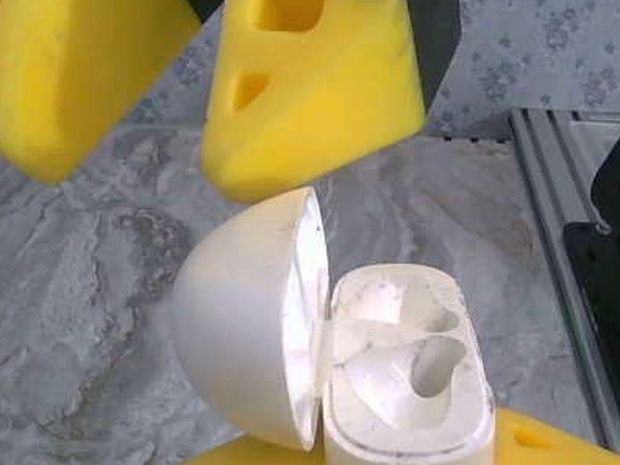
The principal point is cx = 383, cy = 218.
[request] position of the lid wrt camera, x right, y down, z forward, units cm?
[reply] -1.4, 1.1, 6.5
